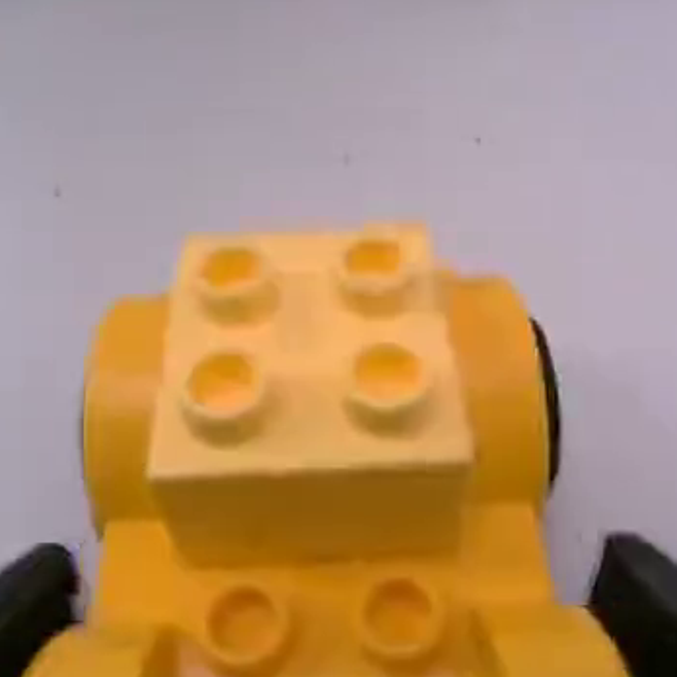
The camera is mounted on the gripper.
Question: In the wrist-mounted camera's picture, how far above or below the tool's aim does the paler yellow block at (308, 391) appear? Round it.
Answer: up by 0.03 metres

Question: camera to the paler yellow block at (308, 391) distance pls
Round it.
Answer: approx. 0.08 metres

